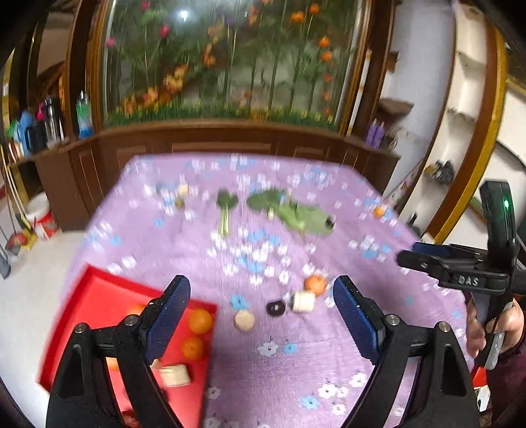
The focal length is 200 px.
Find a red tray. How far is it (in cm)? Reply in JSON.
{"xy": [99, 296], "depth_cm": 22.6}
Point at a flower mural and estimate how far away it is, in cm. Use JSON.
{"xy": [230, 59], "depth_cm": 95.1}
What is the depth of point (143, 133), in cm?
104.1
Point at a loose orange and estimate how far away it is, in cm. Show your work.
Location: (316, 285)
Opposite edges: (304, 279), (326, 289)
Span in pixels = sqrt((326 - 304)^2 + (289 - 279)^2) = 24 px
Real span: about 3.9 cm
Distance = focal length * real span / span in pixels = 200 * 3.9 / 24 = 32.5 cm
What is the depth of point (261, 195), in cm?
50.4
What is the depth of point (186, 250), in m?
0.348
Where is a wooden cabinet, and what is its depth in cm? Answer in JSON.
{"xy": [214, 142], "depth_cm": 121.5}
